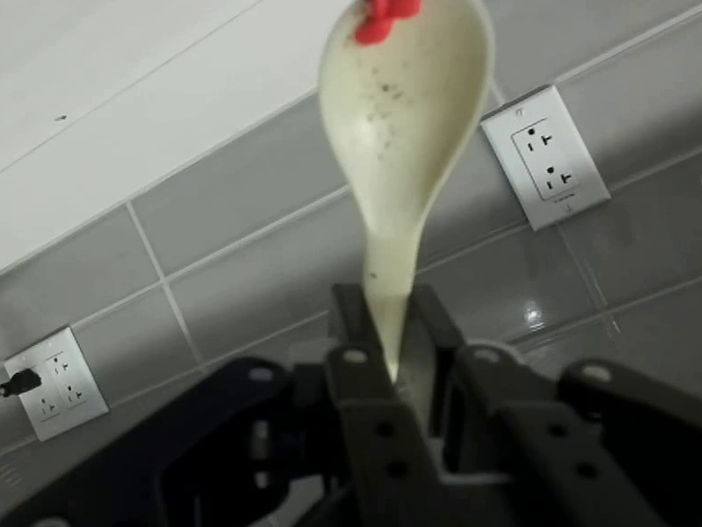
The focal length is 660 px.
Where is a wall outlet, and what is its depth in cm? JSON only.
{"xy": [528, 128], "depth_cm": 58.4}
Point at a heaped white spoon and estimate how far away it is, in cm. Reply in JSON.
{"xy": [404, 83], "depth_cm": 14.2}
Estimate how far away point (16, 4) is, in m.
0.473
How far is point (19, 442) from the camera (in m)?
0.845
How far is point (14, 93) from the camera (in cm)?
60.3
